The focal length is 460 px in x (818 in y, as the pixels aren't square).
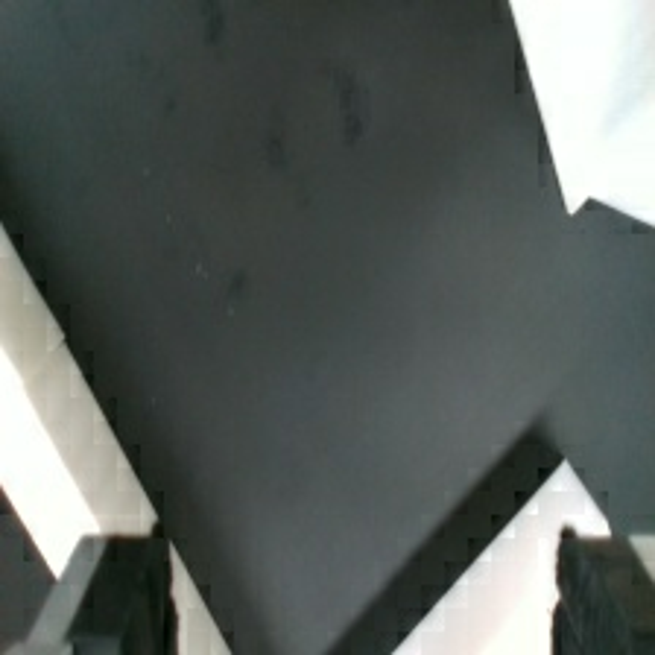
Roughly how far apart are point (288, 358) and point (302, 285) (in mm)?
19

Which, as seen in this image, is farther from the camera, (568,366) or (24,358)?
(568,366)

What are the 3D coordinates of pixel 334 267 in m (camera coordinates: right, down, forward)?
(0.001, -0.013, 0.187)

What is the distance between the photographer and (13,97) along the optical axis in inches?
6.68

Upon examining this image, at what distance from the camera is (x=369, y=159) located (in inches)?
7.13

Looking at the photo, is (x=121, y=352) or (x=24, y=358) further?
(x=121, y=352)

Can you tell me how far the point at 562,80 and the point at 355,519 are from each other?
131mm

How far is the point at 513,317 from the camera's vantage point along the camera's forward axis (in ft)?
0.640

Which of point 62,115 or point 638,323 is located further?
point 638,323

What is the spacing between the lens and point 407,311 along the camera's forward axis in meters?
0.192

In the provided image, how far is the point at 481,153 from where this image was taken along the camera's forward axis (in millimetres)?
184

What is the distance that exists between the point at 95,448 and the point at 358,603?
0.386ft

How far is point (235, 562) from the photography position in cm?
20.5

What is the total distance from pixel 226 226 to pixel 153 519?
0.077 m

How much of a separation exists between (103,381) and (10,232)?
46 mm

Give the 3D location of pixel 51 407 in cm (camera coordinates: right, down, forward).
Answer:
(-10.1, 1.7, 16.6)

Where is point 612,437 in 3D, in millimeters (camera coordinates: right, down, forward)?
(125, 29, 206)

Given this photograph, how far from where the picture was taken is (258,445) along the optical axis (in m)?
0.197

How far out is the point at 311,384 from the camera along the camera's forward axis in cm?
19.4

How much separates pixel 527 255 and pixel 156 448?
161 mm

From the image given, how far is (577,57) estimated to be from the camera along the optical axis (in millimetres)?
178
